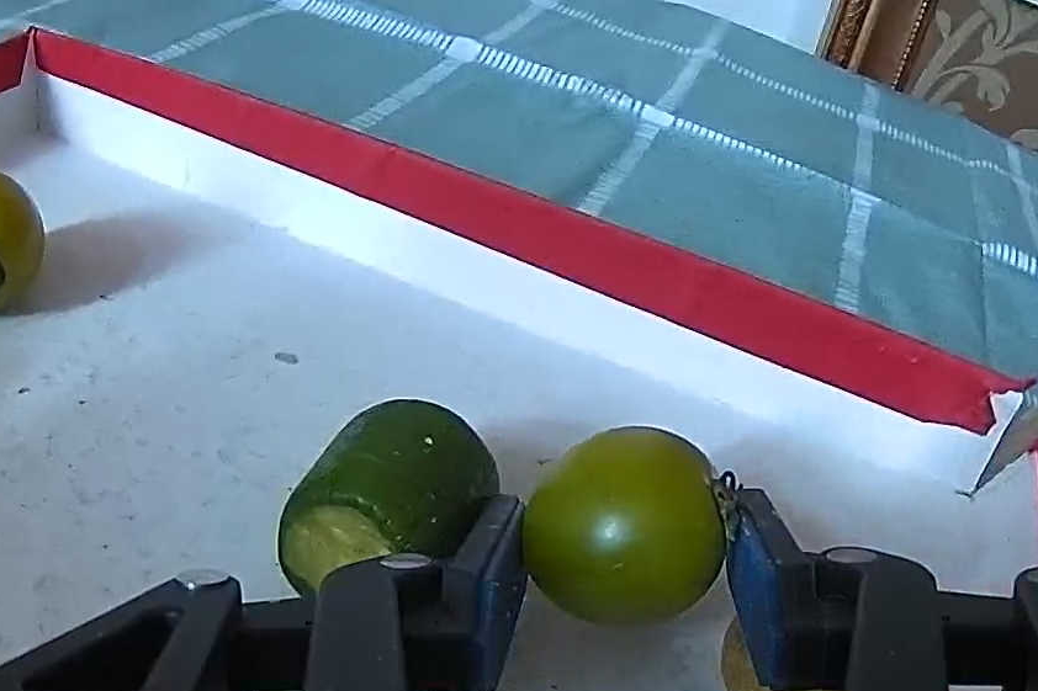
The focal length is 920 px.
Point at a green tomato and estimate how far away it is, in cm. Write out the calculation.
Location: (624, 520)
Endpoints: (624, 428), (624, 623)
Size in the image = 623 - 428 = 195 px
Real size ~ 2.9 cm
Depth = focal length * real size / size in the image = 920 * 2.9 / 195 = 13.7 cm
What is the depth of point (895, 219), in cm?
35.4
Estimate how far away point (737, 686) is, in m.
0.156
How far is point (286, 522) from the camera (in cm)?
14.3
